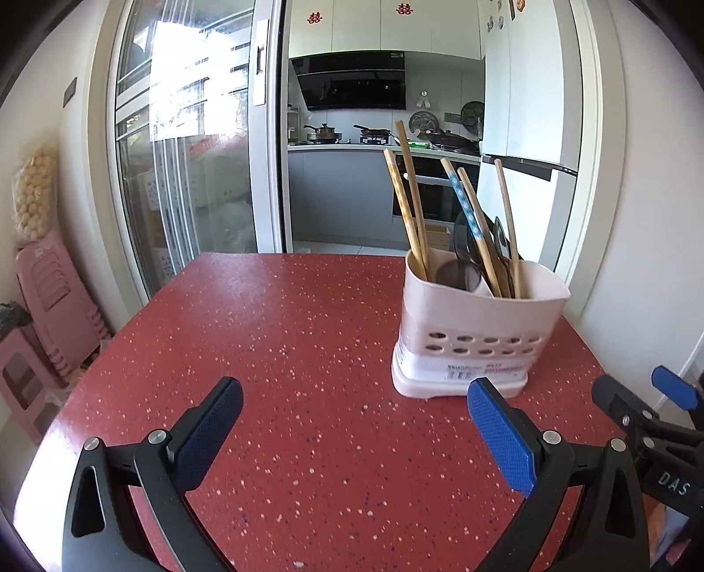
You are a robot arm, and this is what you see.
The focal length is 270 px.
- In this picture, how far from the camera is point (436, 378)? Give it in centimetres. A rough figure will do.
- 25 centimetres
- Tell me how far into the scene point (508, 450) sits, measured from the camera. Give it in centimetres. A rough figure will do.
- 7 centimetres
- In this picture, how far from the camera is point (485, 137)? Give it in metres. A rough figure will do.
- 1.04 metres
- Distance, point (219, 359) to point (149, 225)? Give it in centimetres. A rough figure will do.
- 79 centimetres
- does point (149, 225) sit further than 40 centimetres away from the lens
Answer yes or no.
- Yes
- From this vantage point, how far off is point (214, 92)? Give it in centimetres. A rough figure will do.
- 42 centimetres
